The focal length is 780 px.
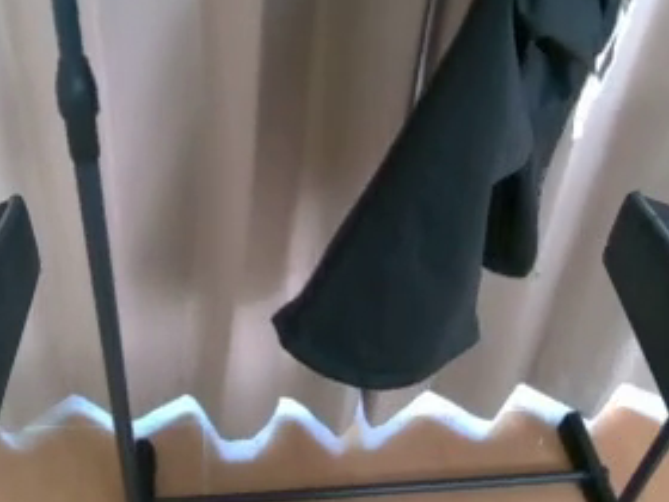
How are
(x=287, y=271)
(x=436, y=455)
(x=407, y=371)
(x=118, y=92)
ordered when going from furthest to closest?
(x=436, y=455), (x=287, y=271), (x=118, y=92), (x=407, y=371)

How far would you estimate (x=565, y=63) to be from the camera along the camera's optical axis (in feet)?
1.87

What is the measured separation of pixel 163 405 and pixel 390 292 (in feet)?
2.77

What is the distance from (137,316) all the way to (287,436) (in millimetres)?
376

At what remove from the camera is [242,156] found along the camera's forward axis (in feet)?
3.08

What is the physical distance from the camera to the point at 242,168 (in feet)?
3.12

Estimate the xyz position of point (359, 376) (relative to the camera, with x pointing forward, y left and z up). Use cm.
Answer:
(63.3, -1.8, -10.2)

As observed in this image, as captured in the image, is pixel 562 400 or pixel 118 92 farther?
pixel 562 400

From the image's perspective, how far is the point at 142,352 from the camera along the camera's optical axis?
1218 mm

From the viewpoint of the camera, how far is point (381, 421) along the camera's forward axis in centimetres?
133.1

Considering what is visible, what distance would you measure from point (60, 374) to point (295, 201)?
0.54 m

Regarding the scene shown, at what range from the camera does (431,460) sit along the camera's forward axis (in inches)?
53.61

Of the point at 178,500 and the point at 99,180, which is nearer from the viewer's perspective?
the point at 99,180

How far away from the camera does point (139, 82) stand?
89.4 cm

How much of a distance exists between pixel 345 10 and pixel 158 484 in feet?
2.71

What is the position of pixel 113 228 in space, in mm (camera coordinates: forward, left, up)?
(1034, 302, 30)

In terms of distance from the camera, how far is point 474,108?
525 mm

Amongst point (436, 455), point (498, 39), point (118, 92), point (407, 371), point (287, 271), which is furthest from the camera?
point (436, 455)

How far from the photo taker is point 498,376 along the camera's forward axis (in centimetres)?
131.8

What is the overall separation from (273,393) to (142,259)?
360mm

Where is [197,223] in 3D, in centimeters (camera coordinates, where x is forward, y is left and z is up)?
(105.3, 19.1, 3.7)

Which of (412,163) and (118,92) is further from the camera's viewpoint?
(118,92)

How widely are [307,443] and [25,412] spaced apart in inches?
19.31
